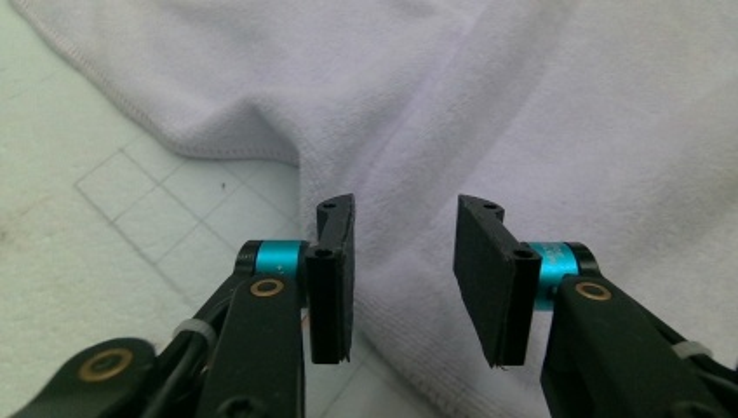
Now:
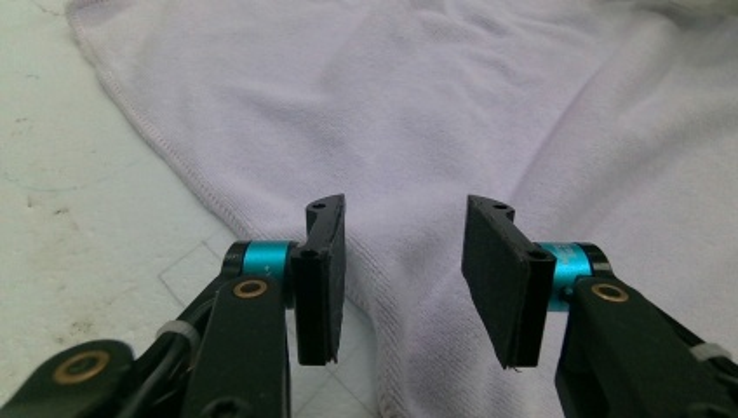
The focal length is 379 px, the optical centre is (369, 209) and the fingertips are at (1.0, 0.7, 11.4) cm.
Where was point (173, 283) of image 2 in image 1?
[89, 190]
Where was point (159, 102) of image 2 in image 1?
[69, 13]
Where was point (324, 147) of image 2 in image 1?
[246, 43]
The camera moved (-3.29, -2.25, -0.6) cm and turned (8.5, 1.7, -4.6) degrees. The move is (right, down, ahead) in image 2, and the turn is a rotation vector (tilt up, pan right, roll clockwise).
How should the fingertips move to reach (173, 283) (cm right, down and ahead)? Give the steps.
Match in image 1: (89, 190)
Lens distortion: small
Corrected for the turn = (89, 190) rotated by (-8.5, -1.7, 4.6) degrees = (72, 223)
Disparity in x = 72 - 173 = -101 px
Pixels from centre = 72 - 369 = -297 px
Depth = (focal length · move right - pixels from centre · move ahead) / disparity = (379 · (-3.29) - (-297) · (-0.6)) / (-101) = (-1246.91 - 178.2) / (-101) = -1425.11 / (-101) = 14.1 cm
Right of the camera = (x - centre x) · depth / focal length = (173 - 369) · 14.1 / 379 = -7.3 cm
Down from the camera = (y - centre y) · depth / focal length = (283 - 209) · 14.1 / 379 = 2.8 cm
Offset = (right, down, depth) - fingertips = (-7.3, 2.8, 14.1) - (1.0, 0.7, 11.4) = (-8.3, 2.1, 2.7) cm
Between the fingers? no
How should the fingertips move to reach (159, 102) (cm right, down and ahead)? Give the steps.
Match in image 1: (69, 13)
Lens distortion: small
Corrected for the turn = (69, 13) rotated by (-8.5, -1.7, 4.6) degrees = (85, 54)
Disparity in x = 85 - 159 = -74 px
Pixels from centre = 85 - 369 = -284 px
Depth = (focal length · move right - pixels from centre · move ahead) / disparity = (379 · (-3.29) - (-284) · (-0.6)) / (-74) = (-1246.91 - 170.4) / (-74) = -1417.31 / (-74) = 19.2 cm
Right of the camera = (x - centre x) · depth / focal length = (159 - 369) · 19.2 / 379 = -10.6 cm
Down from the camera = (y - centre y) · depth / focal length = (102 - 209) · 19.2 / 379 = -5.4 cm
Offset = (right, down, depth) - fingertips = (-10.6, -5.4, 19.2) - (1.0, 0.7, 11.4) = (-11.6, -6.1, 7.8) cm
Between the fingers? no
